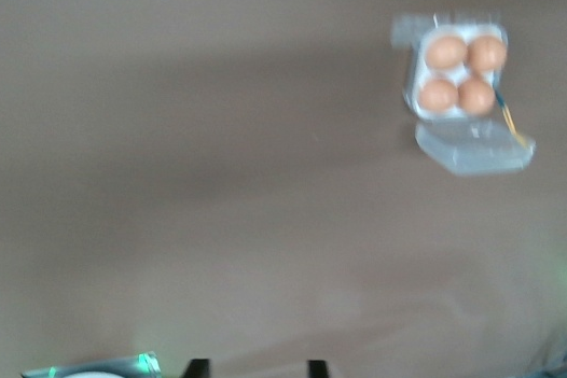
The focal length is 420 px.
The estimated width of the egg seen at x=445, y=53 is 0.045 m.
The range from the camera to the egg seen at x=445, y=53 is 0.455 m.
